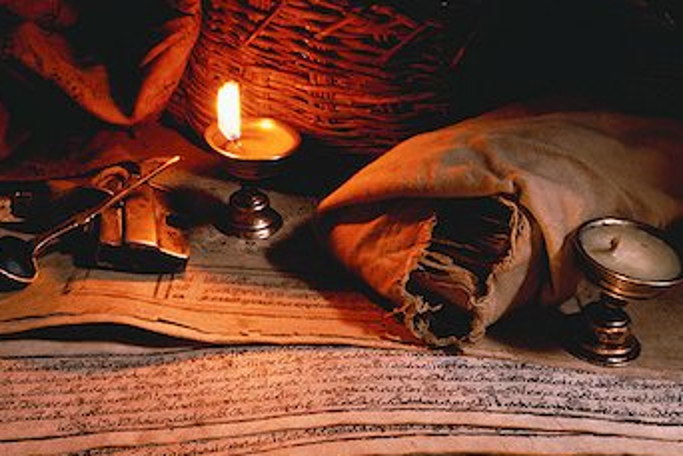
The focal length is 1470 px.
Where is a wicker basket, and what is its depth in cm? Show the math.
Position in the image: (316, 61)
Endpoints: (200, 33), (448, 91)
Apparent span = sqrt((448 - 200)^2 + (91 - 33)^2) = 255 px
Physical span: about 17.7 cm
Depth = focal length * physical span / apparent span = 1470 * 17.7 / 255 = 102.0 cm
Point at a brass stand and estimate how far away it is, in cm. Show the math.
Position in the image: (614, 299)
Endpoints: (600, 365), (626, 221)
Apparent span = sqrt((626 - 600)^2 + (365 - 221)^2) = 146 px
Physical span: about 9.1 cm
Depth = focal length * physical span / apparent span = 1470 * 9.1 / 146 = 91.6 cm
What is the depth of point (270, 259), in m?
1.023
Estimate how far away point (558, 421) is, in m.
0.870
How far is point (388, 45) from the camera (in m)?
0.994
